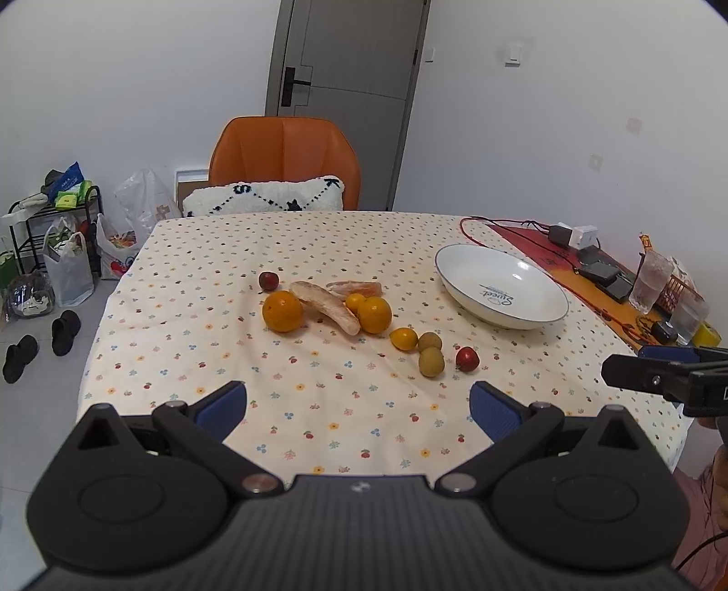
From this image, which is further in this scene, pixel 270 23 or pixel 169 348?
pixel 270 23

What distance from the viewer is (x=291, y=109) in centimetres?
169.5

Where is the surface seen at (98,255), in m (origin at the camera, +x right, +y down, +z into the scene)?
(-1.497, -0.278, 1.509)

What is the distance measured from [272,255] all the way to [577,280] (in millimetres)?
609

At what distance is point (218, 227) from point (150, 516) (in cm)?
57.9

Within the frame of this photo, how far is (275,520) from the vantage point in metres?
0.048

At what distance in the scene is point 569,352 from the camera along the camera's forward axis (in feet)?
1.290

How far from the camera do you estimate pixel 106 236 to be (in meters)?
1.467

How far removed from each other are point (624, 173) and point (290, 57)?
1.721m

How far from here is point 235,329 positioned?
1.111 feet

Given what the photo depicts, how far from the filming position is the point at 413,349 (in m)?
0.358

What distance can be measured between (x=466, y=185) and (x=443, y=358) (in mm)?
1441

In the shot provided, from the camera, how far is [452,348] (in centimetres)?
36.4

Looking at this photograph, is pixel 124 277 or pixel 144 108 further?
pixel 144 108

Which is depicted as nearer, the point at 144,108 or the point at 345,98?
the point at 144,108

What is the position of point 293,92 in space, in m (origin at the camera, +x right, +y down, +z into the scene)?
(-0.374, -1.204, 1.636)

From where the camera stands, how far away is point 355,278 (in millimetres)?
466

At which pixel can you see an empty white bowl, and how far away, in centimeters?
[500,286], 50.2 centimeters

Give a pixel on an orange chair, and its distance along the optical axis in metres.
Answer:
(284, 168), 1.020 metres

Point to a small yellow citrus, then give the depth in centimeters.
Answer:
(403, 338), 34.6 centimeters
